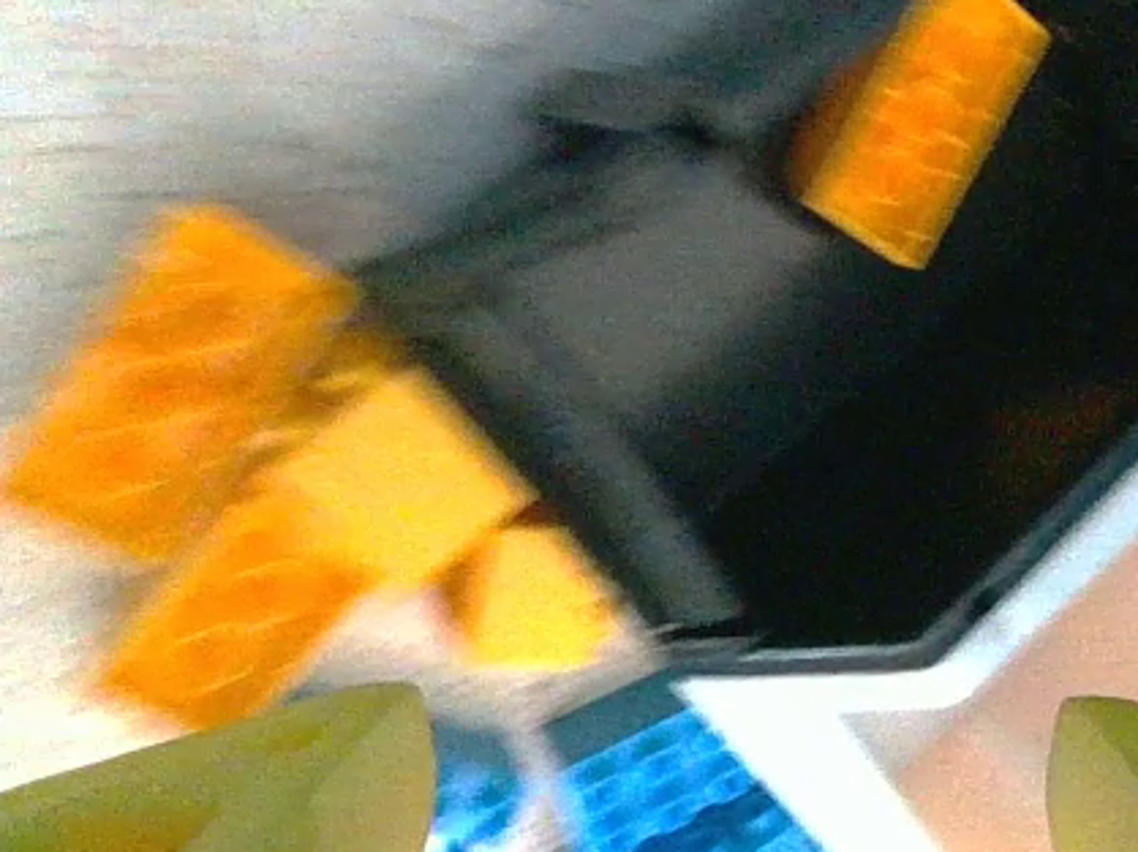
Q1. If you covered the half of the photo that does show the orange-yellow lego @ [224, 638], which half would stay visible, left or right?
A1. Right

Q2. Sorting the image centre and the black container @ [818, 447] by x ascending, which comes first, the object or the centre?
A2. The centre

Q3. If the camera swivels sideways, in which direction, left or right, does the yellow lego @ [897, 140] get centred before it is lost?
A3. Right

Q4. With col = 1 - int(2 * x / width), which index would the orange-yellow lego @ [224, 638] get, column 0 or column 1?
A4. Column 1

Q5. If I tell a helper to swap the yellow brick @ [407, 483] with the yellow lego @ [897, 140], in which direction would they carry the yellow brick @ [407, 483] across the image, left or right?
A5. Right

